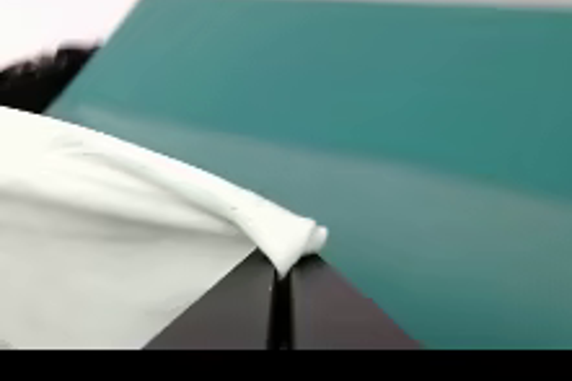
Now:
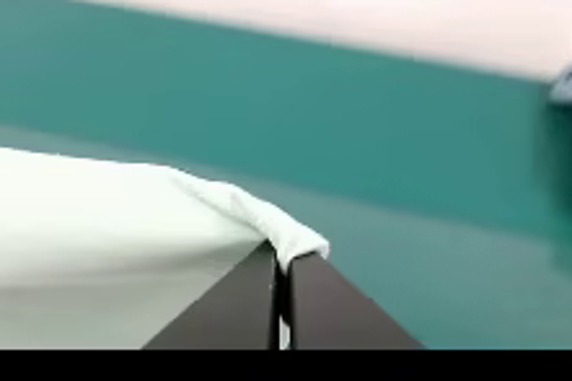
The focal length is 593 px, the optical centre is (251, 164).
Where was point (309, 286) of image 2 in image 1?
on the gripper
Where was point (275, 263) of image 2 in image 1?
on the gripper
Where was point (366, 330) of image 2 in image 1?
on the gripper
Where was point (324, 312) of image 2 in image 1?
on the gripper
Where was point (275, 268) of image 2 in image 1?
on the gripper
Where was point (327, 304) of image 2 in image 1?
on the gripper
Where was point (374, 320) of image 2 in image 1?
on the gripper
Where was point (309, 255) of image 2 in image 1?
on the gripper
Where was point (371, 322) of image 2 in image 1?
on the gripper
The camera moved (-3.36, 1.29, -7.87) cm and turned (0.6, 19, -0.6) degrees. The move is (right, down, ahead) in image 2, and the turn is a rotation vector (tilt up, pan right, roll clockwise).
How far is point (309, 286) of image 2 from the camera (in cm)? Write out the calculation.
Same point in image 1: it moves with the camera, so can't triangulate
Depth by eye: about 13.5 cm
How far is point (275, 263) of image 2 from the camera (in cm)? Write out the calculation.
Same point in image 1: it moves with the camera, so can't triangulate
Depth by eye: about 14.9 cm
